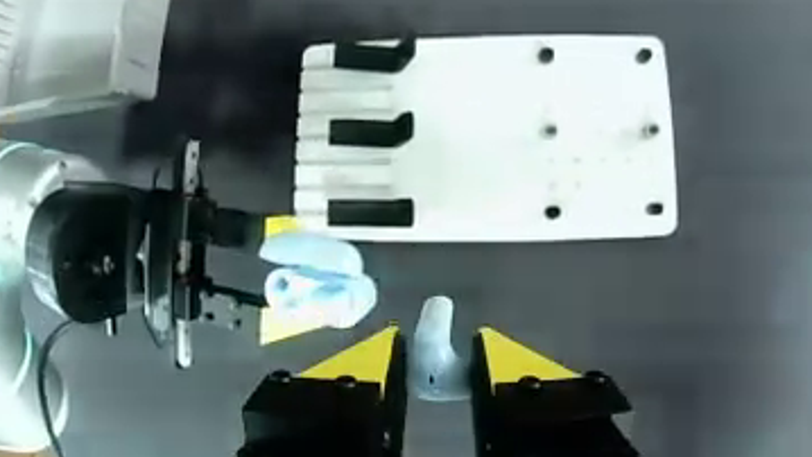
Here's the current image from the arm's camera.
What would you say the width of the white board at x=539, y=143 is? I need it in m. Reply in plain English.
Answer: Edge to edge, the white board at x=539, y=143 spans 0.158 meters.
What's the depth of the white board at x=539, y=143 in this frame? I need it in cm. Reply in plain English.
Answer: The white board at x=539, y=143 lies at roughly 35.6 centimeters from the camera.
